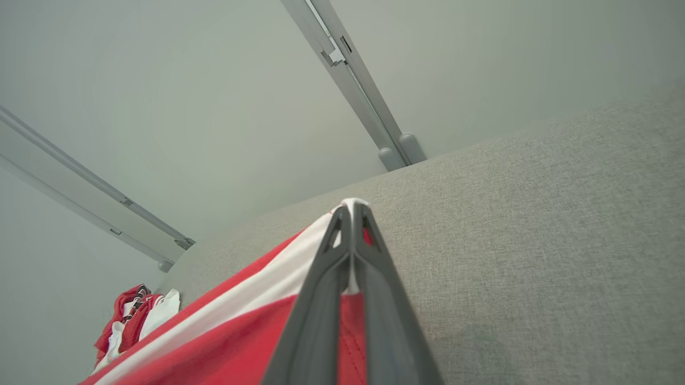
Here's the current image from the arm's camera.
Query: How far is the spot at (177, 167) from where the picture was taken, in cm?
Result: 81.5 centimeters
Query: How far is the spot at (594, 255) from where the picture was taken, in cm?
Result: 16.8 centimeters
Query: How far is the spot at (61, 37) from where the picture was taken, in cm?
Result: 55.2 centimeters
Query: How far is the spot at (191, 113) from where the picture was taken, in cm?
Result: 66.1 centimeters
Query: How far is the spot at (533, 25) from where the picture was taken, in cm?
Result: 43.7 centimeters
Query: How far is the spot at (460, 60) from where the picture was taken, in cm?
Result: 49.5 centimeters
